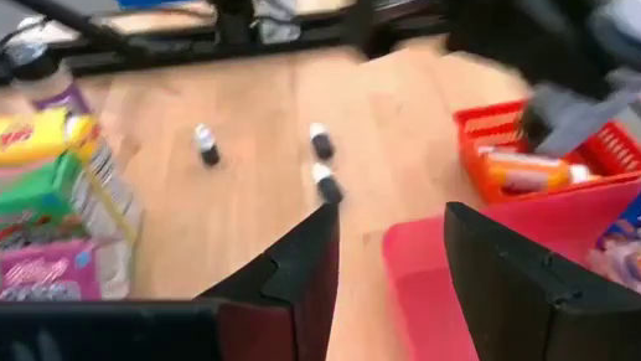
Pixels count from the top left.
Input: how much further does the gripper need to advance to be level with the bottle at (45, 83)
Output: 30 cm.
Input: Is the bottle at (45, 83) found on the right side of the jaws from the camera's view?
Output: No.
